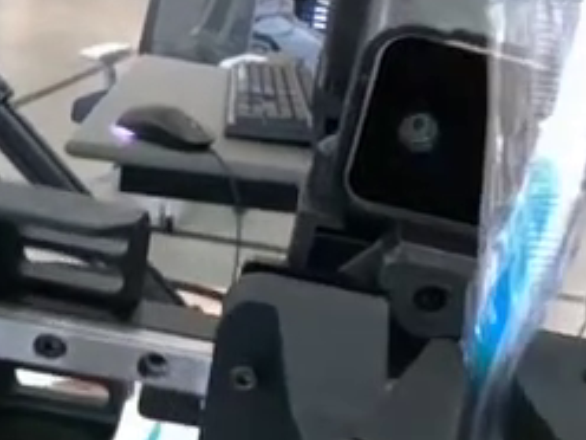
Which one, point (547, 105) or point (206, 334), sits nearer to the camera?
point (547, 105)

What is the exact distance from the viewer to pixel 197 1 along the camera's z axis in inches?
125.04

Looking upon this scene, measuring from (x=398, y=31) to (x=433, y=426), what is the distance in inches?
3.53

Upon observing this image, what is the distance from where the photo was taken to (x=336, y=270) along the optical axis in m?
0.164

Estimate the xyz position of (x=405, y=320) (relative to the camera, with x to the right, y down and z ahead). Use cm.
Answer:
(2.3, 2.0, 15.4)

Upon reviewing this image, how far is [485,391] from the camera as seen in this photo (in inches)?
3.62

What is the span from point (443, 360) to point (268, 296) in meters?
0.050

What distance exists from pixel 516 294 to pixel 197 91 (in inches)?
45.93

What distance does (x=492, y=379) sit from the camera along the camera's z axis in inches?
3.63

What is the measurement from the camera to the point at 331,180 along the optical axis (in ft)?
0.551

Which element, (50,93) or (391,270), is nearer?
(391,270)

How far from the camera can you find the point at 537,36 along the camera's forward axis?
0.090 meters

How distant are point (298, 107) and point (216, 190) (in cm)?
23.0

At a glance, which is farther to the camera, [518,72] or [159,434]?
[159,434]

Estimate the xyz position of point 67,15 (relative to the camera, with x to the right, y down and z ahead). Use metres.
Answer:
(-1.251, -1.156, 4.622)

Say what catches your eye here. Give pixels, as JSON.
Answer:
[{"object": "clear wrapper", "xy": [551, 147]}]

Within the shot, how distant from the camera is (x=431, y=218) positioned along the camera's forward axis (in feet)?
0.537

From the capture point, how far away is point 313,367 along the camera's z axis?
133 mm
